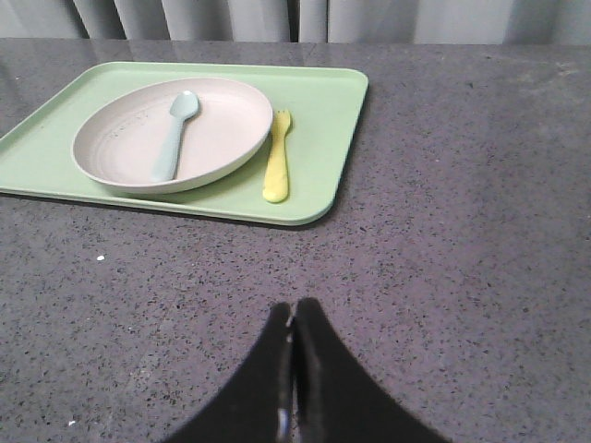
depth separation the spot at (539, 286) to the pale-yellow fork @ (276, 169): 11 centimetres.
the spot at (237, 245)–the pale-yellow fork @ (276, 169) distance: 9 centimetres.
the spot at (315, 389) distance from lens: 7 centimetres.
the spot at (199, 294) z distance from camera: 33 centimetres.
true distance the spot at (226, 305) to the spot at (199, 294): 2 centimetres.
